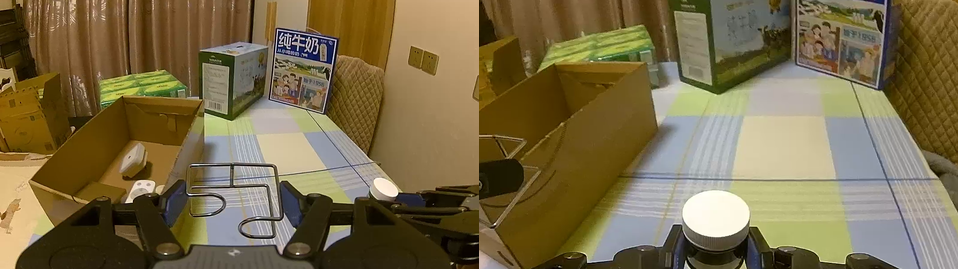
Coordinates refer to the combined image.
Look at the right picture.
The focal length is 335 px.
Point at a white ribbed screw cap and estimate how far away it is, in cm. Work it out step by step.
Pixel: (716, 225)
Opposite edges: (682, 221), (749, 221)
Size in pixels = 749 - 682 = 67 px
Actual size ≈ 2.6 cm
Distance = focal length × actual size / size in pixels = 335 × 2.6 / 67 = 13.0 cm
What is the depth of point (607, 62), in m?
0.518
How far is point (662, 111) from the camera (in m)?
0.634
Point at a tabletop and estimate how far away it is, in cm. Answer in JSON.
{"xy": [782, 154], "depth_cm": 49.4}
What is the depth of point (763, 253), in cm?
10.5
